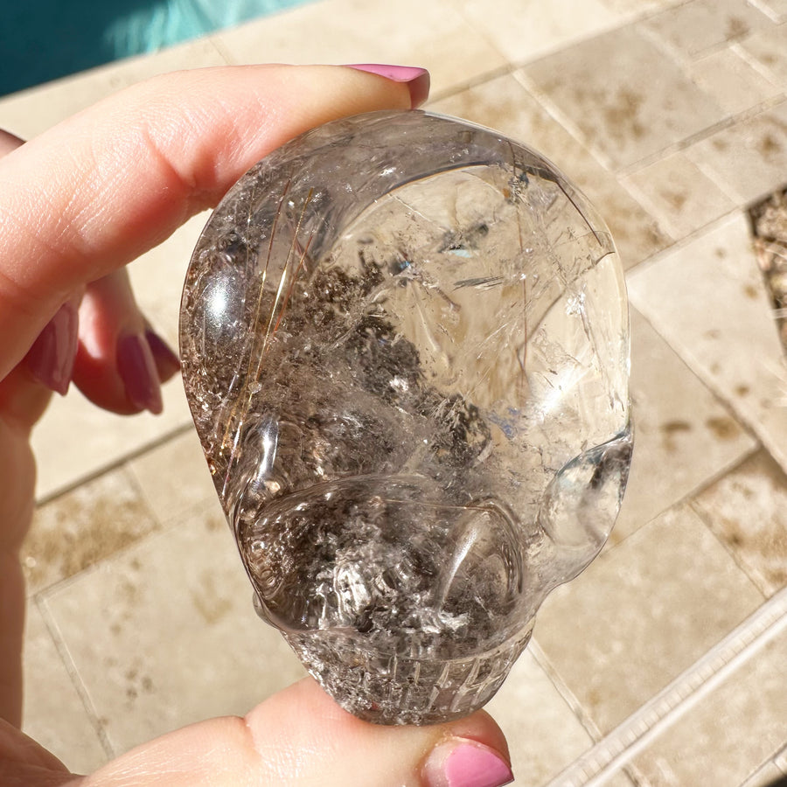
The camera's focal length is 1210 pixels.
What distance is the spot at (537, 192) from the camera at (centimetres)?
15.2 cm
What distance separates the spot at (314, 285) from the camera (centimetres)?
15.0 cm
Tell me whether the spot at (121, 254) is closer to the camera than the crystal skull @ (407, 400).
no
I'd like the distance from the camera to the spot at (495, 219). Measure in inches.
6.0 in
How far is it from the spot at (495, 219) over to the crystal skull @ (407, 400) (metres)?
0.025 m
